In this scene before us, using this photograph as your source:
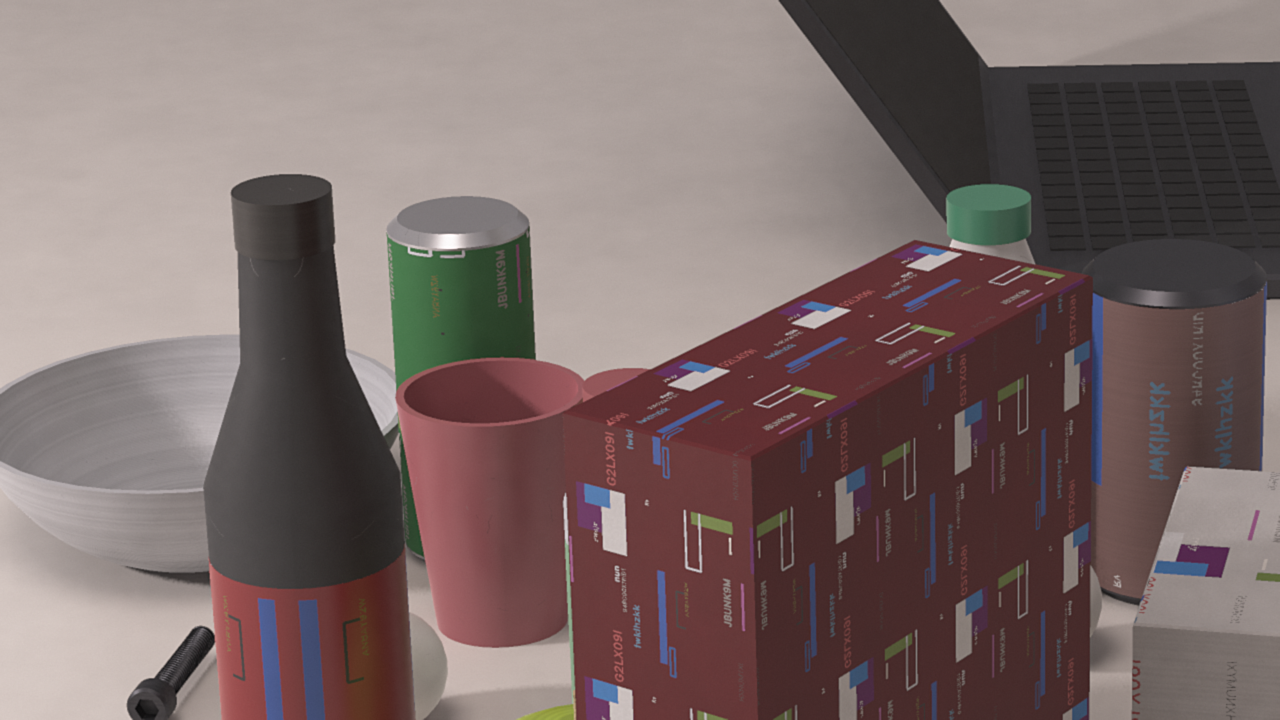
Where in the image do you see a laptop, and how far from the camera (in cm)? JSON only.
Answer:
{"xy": [1066, 133], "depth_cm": 187.8}

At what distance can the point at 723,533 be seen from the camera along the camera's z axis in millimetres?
977

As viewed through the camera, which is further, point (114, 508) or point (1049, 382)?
point (114, 508)

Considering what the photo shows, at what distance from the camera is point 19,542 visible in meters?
1.471

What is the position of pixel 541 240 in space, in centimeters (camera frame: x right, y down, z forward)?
(-4.7, -5.6, 179.2)

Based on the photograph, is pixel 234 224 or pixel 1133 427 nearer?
pixel 234 224

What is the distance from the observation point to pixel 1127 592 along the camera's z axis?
1376 mm

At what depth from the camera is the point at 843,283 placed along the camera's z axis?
1.085m

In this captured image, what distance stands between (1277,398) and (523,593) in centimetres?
37.7

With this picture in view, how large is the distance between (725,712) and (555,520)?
36.2 cm

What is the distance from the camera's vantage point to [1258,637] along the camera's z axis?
118.7cm

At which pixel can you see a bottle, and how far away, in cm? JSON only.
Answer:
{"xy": [302, 488], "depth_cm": 112.7}

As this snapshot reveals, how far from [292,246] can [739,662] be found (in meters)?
0.212

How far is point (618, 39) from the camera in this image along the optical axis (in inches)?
83.25

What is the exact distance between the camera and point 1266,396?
1570mm

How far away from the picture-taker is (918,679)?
105.0 cm

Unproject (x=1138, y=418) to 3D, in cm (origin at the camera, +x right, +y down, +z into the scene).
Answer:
(17.7, 2.1, 135.0)

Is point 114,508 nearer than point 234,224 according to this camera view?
No

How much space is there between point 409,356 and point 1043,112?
59.7 cm
